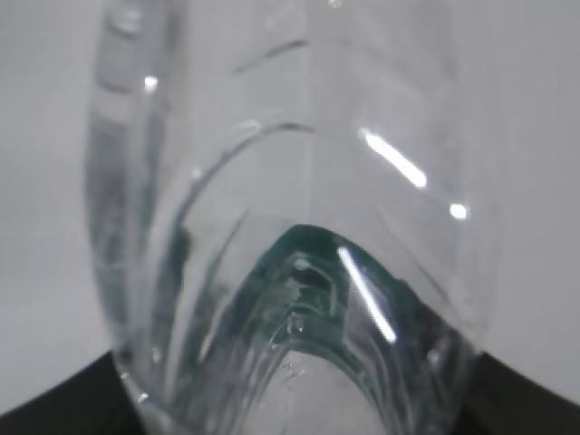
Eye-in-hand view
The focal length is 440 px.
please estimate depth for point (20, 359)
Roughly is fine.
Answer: 261 mm
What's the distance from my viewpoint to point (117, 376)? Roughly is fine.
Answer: 75 mm
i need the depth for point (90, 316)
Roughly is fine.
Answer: 314 mm
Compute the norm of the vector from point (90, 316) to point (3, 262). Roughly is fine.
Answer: 95 mm
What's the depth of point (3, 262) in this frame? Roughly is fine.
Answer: 233 mm
